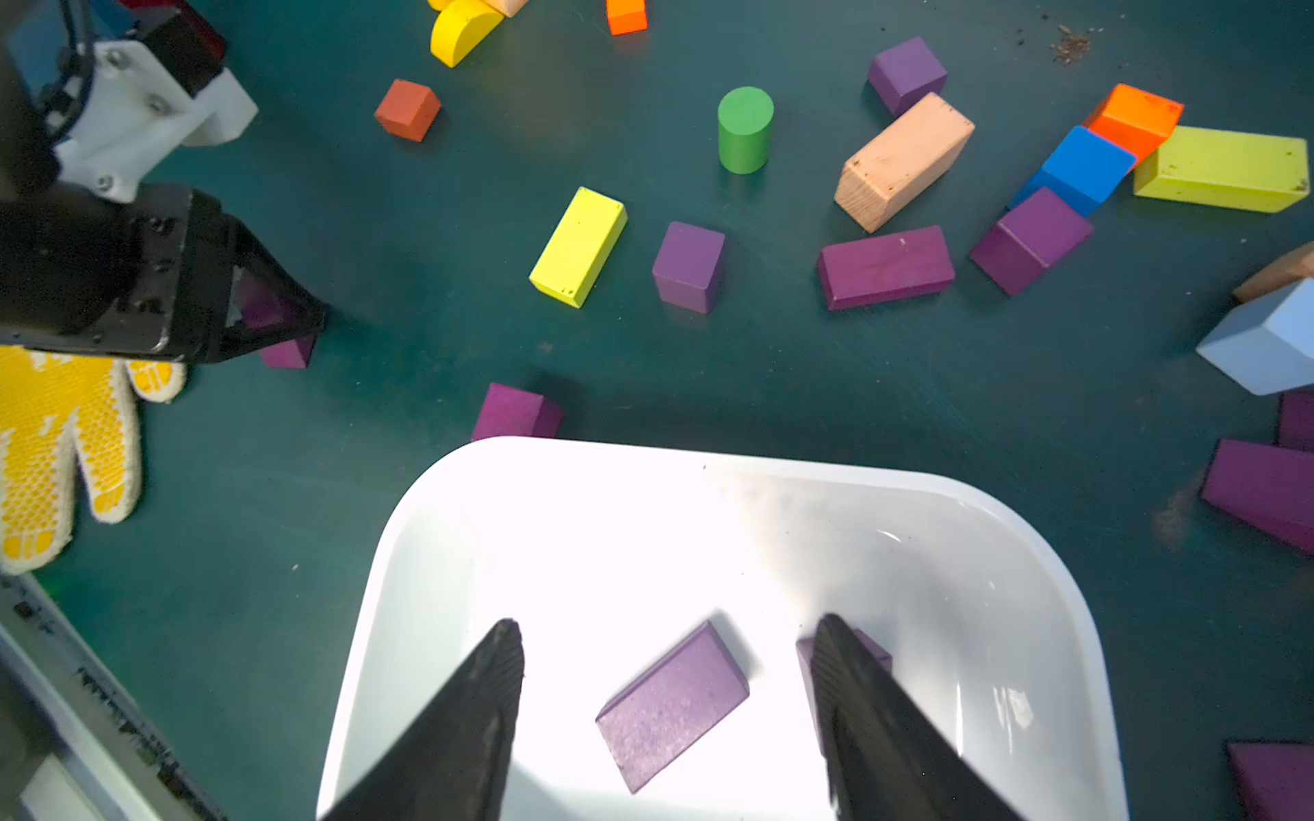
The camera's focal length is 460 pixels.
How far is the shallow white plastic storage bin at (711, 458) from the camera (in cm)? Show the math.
Physical size: about 24.8 cm
Opposite edges: (355, 629), (1096, 629)
Apparent size = 1096 - 355 = 741 px
Distance = focal length * physical size / apparent size = 460 * 24.8 / 741 = 15.4 cm
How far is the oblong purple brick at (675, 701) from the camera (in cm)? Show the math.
Physical size: about 6.4 cm
Opposite edges: (612, 755), (731, 655)
Apparent size = sqrt((731 - 612)^2 + (755 - 655)^2) = 155 px
Distance = focal length * physical size / apparent size = 460 * 6.4 / 155 = 19.0 cm
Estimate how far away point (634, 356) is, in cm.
25.3
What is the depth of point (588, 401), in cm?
24.9
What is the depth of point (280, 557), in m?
0.25
